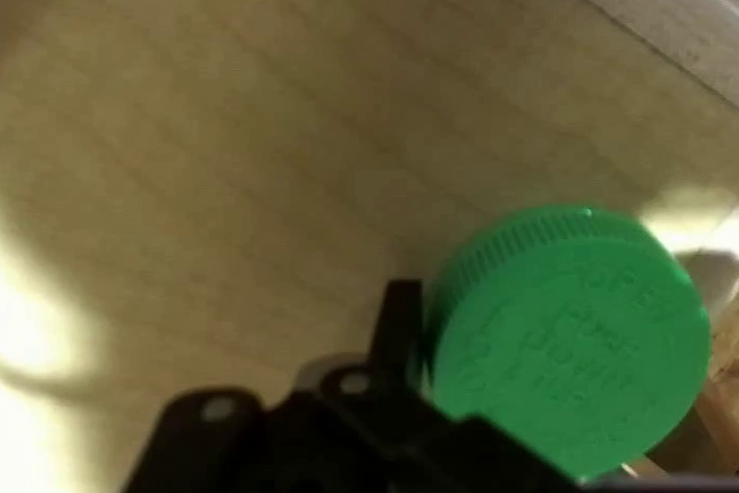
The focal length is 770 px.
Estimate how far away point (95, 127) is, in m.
0.139
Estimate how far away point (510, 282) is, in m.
0.141
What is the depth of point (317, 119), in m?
0.145
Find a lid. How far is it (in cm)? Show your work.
Location: (573, 345)
Opposite edges: (443, 267), (696, 395)
Span in the image = sqrt((696 - 443)^2 + (395 - 267)^2) = 284 px
True span ≈ 5.7 cm
Depth = focal length * true span / span in the image = 770 * 5.7 / 284 = 15.5 cm
